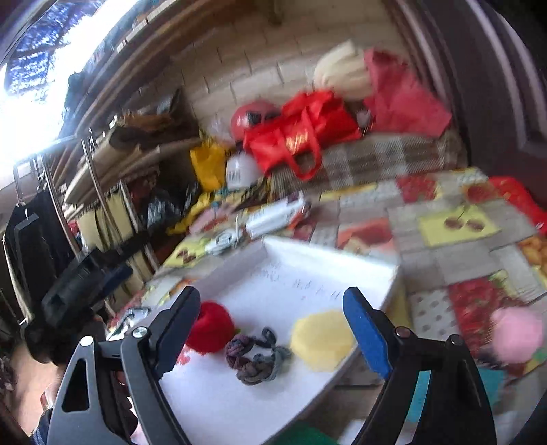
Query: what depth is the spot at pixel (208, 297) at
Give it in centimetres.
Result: 32.4 centimetres
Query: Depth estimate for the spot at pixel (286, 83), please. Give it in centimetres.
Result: 84.7 centimetres
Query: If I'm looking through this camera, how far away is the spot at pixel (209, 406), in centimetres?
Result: 15.4 centimetres
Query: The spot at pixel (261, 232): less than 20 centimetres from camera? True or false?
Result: False
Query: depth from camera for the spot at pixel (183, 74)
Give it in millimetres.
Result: 925 millimetres
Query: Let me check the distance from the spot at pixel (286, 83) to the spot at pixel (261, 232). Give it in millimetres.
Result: 813 millimetres
